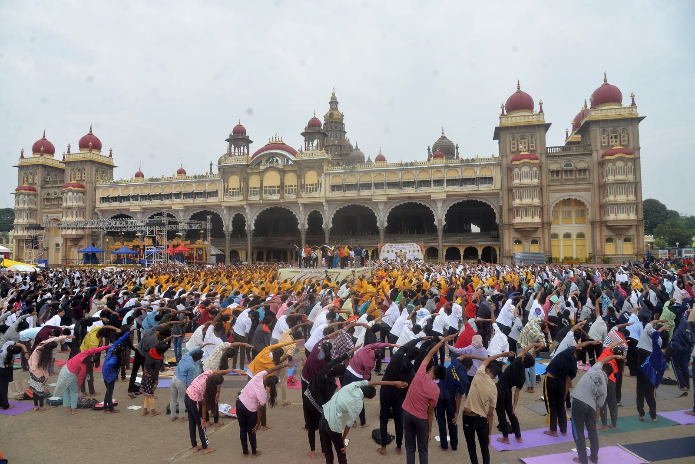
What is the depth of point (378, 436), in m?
5.688
